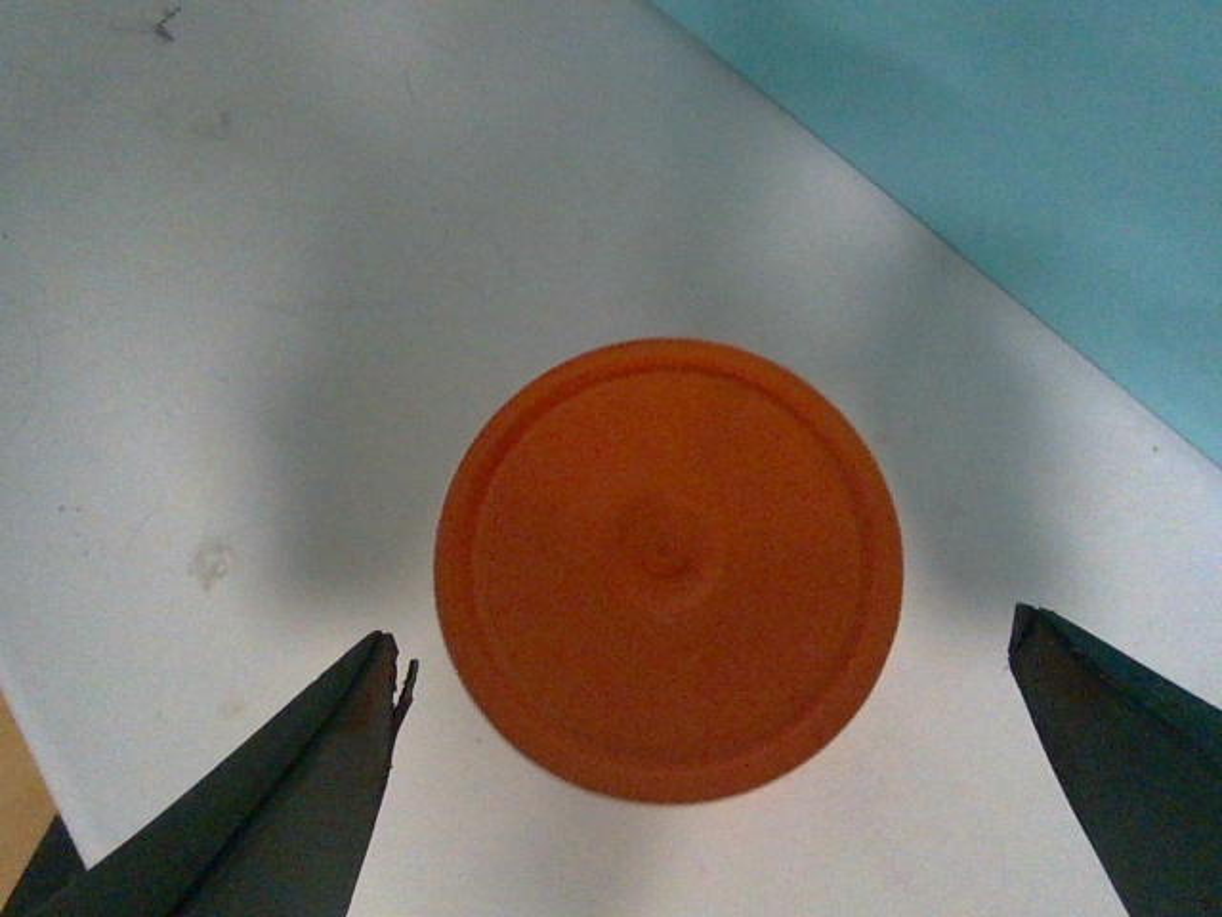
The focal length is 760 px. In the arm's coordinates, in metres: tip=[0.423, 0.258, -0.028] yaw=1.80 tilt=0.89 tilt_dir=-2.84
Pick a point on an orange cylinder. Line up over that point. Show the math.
Orange cylinder: pixel (671, 566)
Where the gripper would land: (672, 638)
Offset right in the picture ~ 0.000 m
Offset up in the picture ~ 0.003 m
Picture right, in the arm's axes = (cos(yaw), sin(yaw)) = (cos(1.80), sin(1.80)) = (-0.227, 0.974)
Picture up, in the arm's axes = (-sin(yaw), cos(yaw)) = (-0.974, -0.227)
Move = offset right * picture right + offset up * picture up = 0.000 * (-0.227, 0.974) + 0.003 * (-0.974, -0.227) = (-0.003, -0.001) m
New position = tip + move = (0.423, 0.258) + (-0.003, -0.001) = (0.420, 0.257) m
Length of the move = sqrt((-0.003)**2 + (-0.001)**2) = 0.003 m
Lined up before moving (within 0.02 m)? 0.003 < 0.02, so yes
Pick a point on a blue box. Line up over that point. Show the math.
Blue box: pixel (1032, 153)
Where the gripper would land: (672, 638)
Offset right in the picture ~ 0.061 m
Offset up in the picture ~ 0.082 m
Picture right, in the arm's axes = (cos(yaw), sin(yaw)) = (cos(1.80), sin(1.80)) = (-0.227, 0.974)
Picture up, in the arm's axes = (-sin(yaw), cos(yaw)) = (-0.974, -0.227)
Move = offset right * picture right + offset up * picture up = 0.061 * (-0.227, 0.974) + 0.082 * (-0.974, -0.227) = (-0.094, 0.041) m
New position = tip + move = (0.423, 0.258) + (-0.094, 0.041) = (0.329, 0.299) m
Length of the move = sqrt((-0.094)**2 + 0.041**2) = 0.103 m
Lined up before moving (within 0.02 m)? 0.103 >= 0.02, so no
